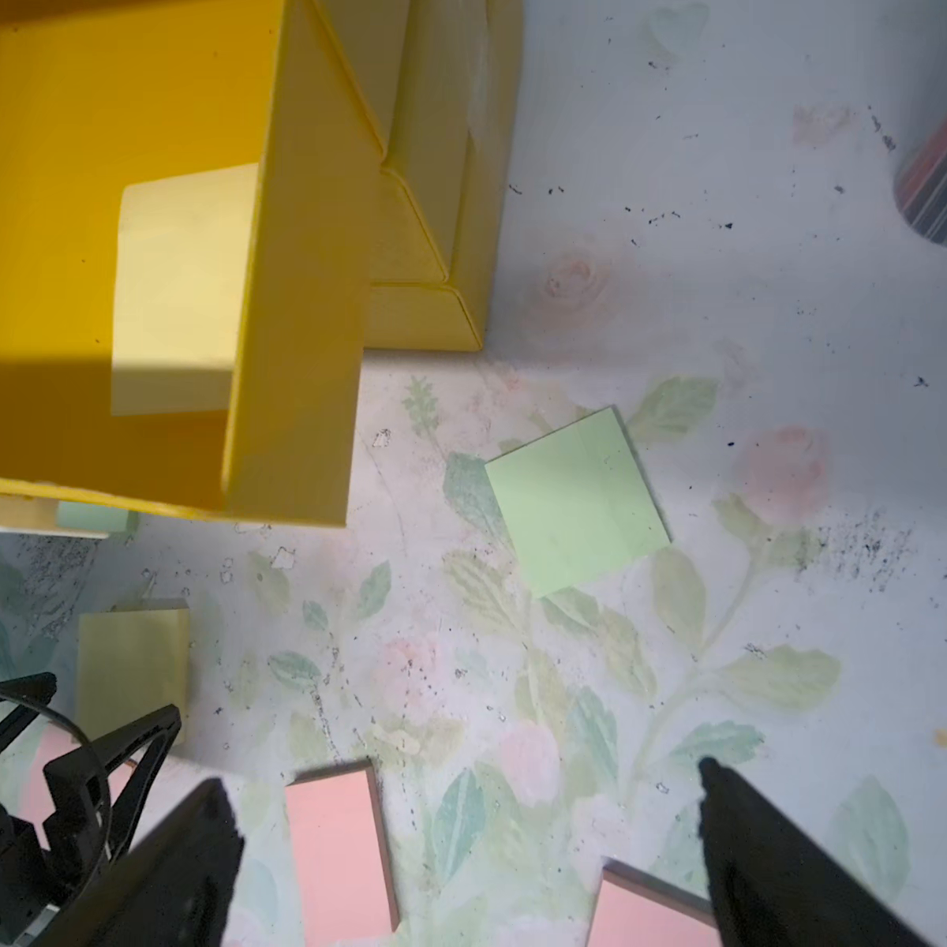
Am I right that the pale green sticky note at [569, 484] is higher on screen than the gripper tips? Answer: yes
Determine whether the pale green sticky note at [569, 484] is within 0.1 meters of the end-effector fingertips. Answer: no
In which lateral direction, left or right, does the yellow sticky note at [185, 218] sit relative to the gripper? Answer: left
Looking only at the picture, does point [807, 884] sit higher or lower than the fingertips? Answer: lower
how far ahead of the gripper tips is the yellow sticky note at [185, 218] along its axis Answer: 13.3 centimeters
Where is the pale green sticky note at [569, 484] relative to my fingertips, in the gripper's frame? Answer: 6.1 centimeters to the right; 4.0 centimeters down; 20.2 centimeters forward
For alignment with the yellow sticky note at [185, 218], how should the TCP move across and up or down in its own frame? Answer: 9.1 centimeters to the left; 8.5 centimeters up
